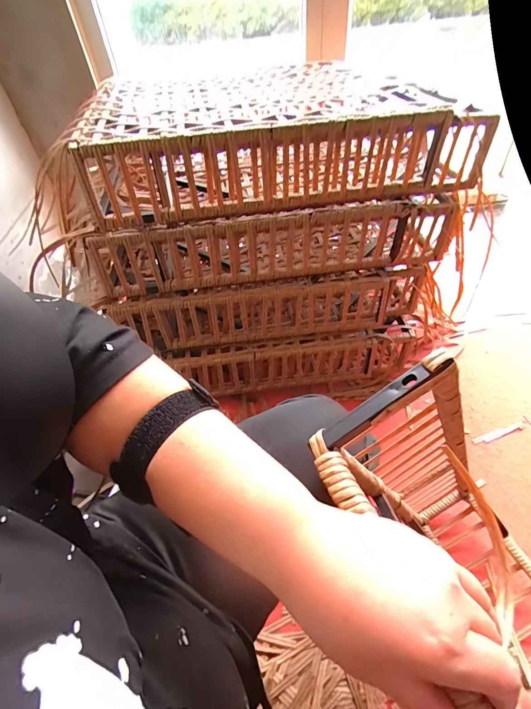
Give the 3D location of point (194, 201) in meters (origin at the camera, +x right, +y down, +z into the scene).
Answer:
(-0.129, -0.279, 0.656)

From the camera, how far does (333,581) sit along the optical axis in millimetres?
181

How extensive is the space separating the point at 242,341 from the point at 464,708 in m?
0.724

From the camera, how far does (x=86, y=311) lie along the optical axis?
0.258 metres

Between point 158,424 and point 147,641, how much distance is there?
14.5 centimetres

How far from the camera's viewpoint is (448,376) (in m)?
0.275

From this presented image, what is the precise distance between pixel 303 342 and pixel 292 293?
0.144 metres

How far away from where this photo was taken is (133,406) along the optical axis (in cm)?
22.5

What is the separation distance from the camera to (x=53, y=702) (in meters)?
0.135

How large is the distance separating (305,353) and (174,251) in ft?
1.228

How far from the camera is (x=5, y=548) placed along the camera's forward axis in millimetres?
163

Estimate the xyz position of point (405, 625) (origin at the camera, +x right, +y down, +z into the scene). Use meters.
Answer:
(0.063, 0.122, 0.163)

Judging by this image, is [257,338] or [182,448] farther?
[257,338]

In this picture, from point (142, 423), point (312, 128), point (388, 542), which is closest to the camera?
point (388, 542)

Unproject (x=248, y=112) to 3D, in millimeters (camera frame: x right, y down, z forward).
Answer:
(-43, -631, 939)

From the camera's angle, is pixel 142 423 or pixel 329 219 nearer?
pixel 142 423

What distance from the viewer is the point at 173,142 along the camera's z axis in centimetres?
57.1

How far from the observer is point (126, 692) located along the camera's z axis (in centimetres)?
16.4

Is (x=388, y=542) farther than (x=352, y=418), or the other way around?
(x=352, y=418)

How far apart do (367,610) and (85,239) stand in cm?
69.8

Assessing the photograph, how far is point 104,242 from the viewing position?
67.2 cm

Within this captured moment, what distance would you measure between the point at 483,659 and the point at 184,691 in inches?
7.15

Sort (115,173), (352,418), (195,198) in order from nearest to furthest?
1. (352,418)
2. (195,198)
3. (115,173)
